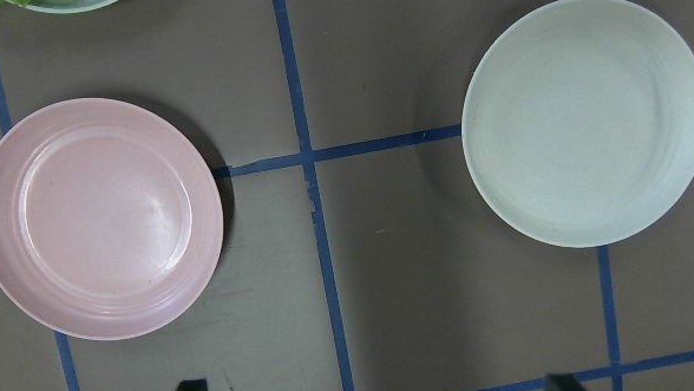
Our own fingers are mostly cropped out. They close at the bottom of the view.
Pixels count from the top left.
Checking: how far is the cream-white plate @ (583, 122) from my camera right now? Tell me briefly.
The depth of the cream-white plate @ (583, 122) is 0.463 m.

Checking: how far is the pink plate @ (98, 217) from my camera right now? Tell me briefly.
The depth of the pink plate @ (98, 217) is 0.472 m.

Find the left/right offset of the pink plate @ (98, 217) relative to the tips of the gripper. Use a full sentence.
The side-to-side move that centers the gripper on the pink plate @ (98, 217) is 0.214 m left.

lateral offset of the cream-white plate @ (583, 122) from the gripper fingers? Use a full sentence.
The left/right displacement of the cream-white plate @ (583, 122) relative to the tool tip is 0.199 m right.

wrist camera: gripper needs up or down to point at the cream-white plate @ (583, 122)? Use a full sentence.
In image space, the end effector points at the cream-white plate @ (583, 122) after moving up.

